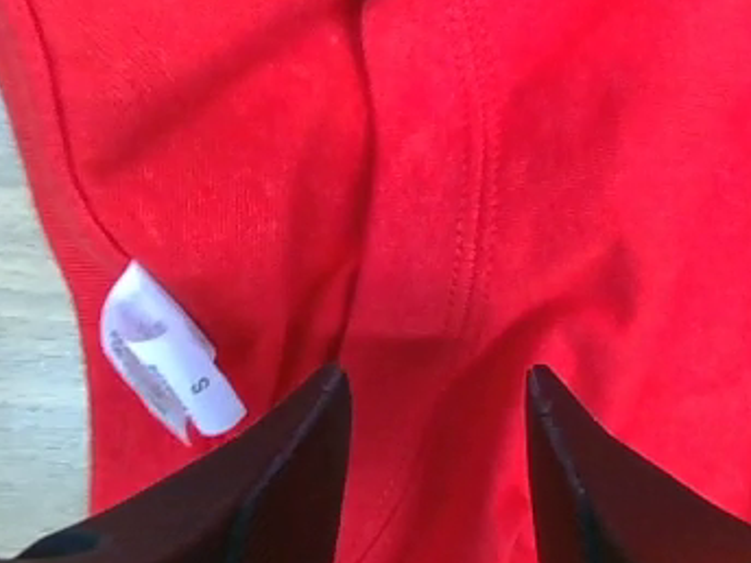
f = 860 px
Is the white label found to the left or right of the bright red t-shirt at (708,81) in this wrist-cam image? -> left
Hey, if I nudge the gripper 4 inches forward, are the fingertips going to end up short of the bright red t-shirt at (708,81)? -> Nope
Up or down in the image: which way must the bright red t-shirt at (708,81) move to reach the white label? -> down
